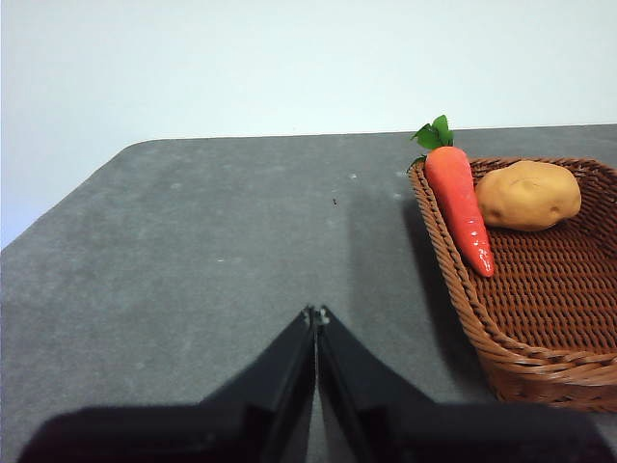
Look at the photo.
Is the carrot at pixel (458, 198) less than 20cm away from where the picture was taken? no
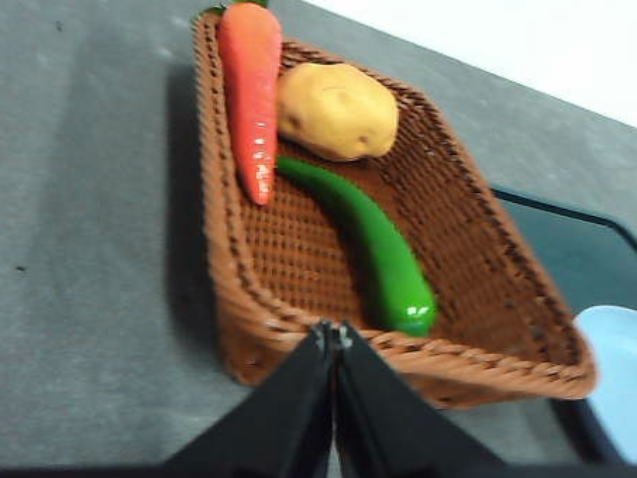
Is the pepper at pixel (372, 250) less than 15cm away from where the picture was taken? no
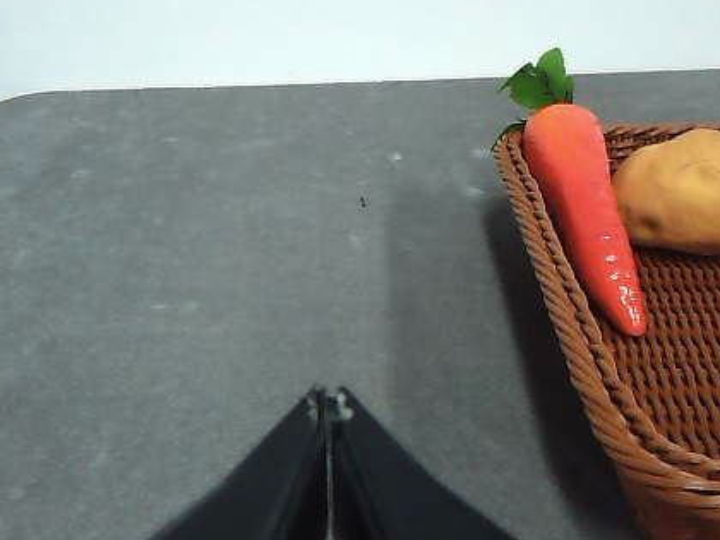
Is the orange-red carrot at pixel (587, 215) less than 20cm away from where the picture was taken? no
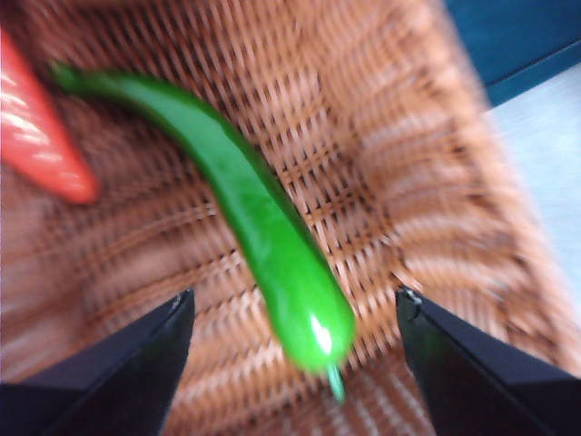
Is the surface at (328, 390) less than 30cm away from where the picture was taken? yes
